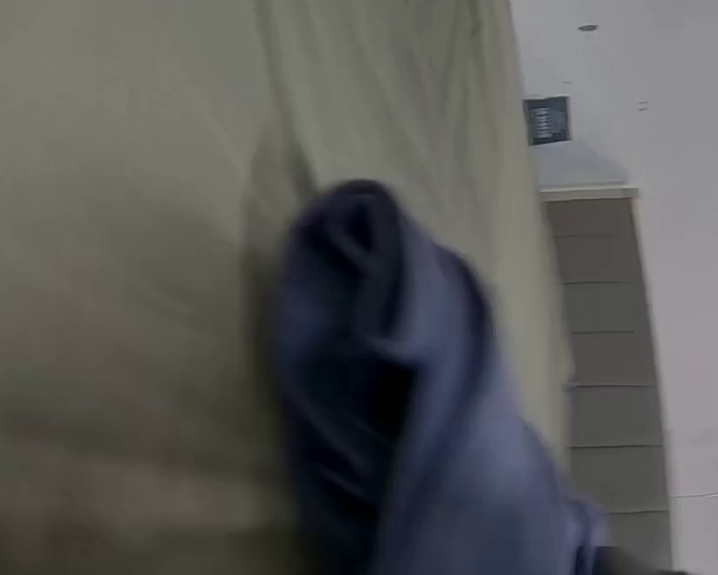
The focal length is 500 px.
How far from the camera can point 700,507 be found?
3.142 m

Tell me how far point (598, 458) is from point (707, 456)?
3.447 meters

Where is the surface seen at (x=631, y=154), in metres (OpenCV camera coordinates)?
(0.807, -0.430, 1.329)

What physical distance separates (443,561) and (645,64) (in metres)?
1.349

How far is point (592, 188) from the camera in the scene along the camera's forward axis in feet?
4.760

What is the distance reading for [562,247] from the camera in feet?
4.439

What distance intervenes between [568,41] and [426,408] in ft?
4.116

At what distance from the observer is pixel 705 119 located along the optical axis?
113.1 cm

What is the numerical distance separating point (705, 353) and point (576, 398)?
2.017 meters

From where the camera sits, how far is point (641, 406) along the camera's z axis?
105.5 centimetres

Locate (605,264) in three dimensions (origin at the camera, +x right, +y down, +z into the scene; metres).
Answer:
(0.689, -0.075, 1.278)

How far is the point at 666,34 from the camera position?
37.35 inches

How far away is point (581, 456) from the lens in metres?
1.048

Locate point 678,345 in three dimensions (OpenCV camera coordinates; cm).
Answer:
(180.2, 31.2, 239.7)

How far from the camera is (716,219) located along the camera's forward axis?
4.837 feet

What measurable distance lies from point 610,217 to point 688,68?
51.3 cm

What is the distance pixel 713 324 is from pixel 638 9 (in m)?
1.906

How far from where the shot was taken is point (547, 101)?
1.234 meters
